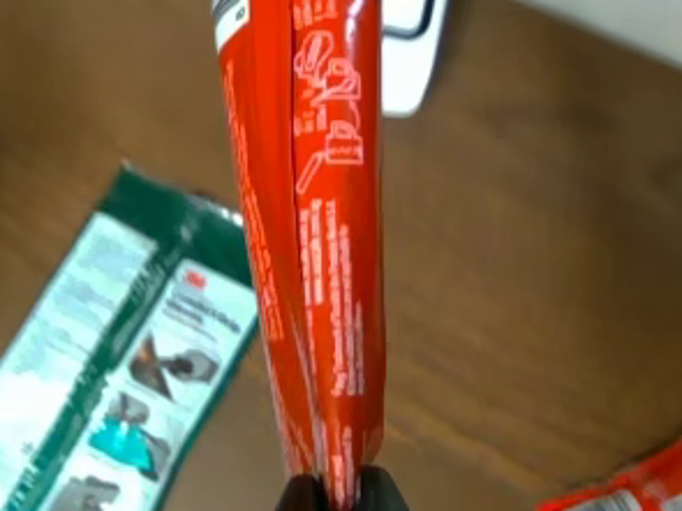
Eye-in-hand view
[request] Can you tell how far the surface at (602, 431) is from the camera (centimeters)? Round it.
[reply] 50
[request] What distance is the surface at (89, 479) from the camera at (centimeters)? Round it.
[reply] 45
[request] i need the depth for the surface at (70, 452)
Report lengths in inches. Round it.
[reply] 18
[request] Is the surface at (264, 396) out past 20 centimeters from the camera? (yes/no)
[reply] Yes
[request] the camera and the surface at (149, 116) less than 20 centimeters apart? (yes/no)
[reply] No
